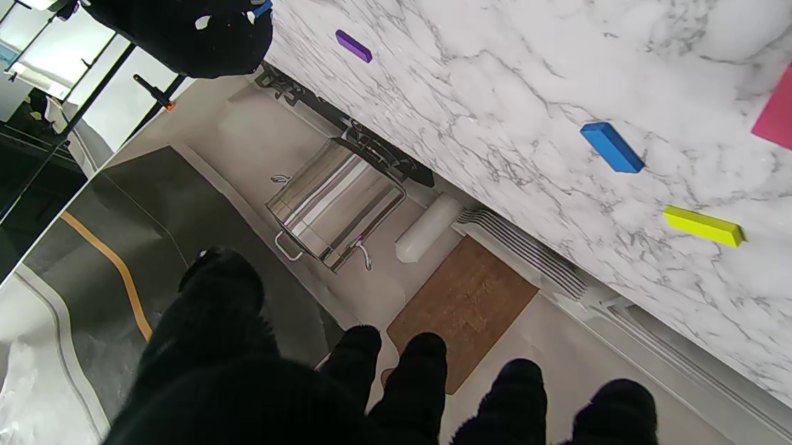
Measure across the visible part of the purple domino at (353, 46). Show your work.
True span ≈ 4.8 cm
Edge pixels: (336, 33), (371, 59)
Span in the image = √((371 − 336)² + (59 − 33)²) = 44 px
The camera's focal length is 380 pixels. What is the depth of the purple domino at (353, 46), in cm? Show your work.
Distance = focal length × true span / span in the image = 380 × 4.8 / 44 = 41.5 cm
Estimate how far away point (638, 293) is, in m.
0.53
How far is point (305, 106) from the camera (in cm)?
100.1
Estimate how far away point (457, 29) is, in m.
0.27
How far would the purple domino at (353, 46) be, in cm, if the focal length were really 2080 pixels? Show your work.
Distance = focal length × true span / span in the image = 2080 × 4.8 / 44 = 226.9 cm
